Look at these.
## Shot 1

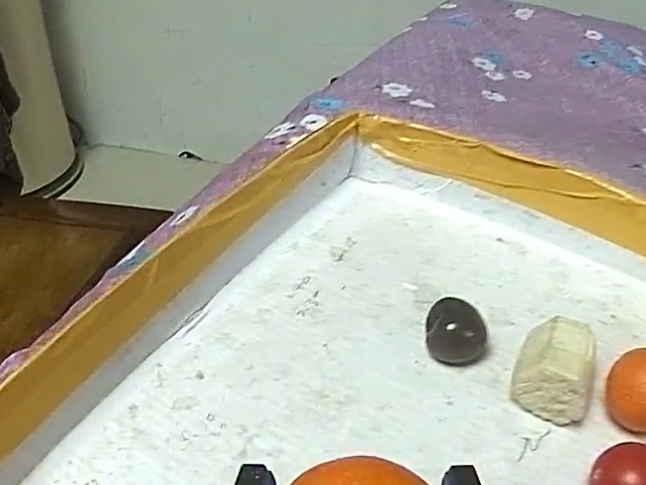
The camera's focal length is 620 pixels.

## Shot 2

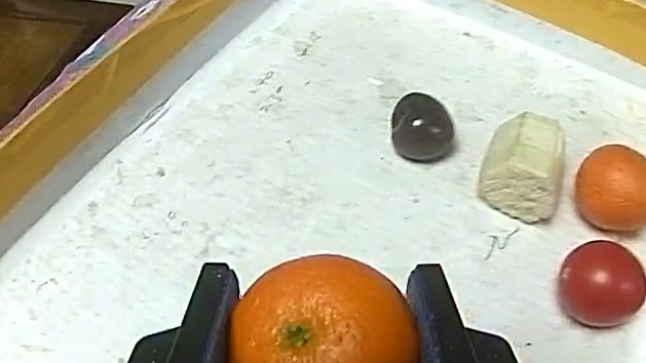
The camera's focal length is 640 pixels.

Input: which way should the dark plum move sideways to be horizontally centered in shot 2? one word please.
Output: left
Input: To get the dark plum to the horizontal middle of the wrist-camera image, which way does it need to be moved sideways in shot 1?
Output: left
